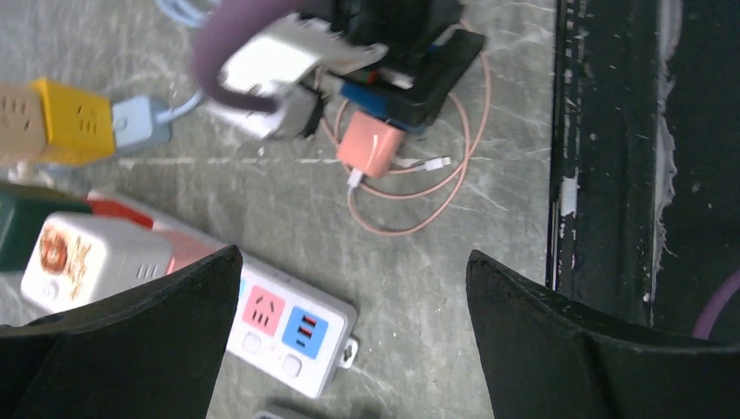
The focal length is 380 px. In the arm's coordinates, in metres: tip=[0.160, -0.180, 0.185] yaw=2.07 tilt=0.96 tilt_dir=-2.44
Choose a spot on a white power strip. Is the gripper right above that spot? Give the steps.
White power strip: at (291, 329)
Going straight down, the gripper lands at: (419, 243)
Gap right in the image ≈ -0.102 m
Gap up in the image ≈ -0.073 m
Image right, in the arm's axes = (cos(yaw), sin(yaw)) = (cos(2.07), sin(2.07)) = (-0.479, 0.878)
Image up, in the arm's axes = (-sin(yaw), cos(yaw)) = (-0.878, -0.479)
Move = gap right * image right + gap up * image up = -0.102 * (-0.479, 0.878) + (-0.073) * (-0.878, -0.479) = (0.113, -0.055) m
Target = tip + move = (0.160, -0.180) + (0.113, -0.055) = (0.273, -0.235) m
Length of the move = sqrt(0.113^2 + (-0.055)^2) = 0.126 m
Lined up (within 0.02 m)? 0.126 >= 0.02, so no
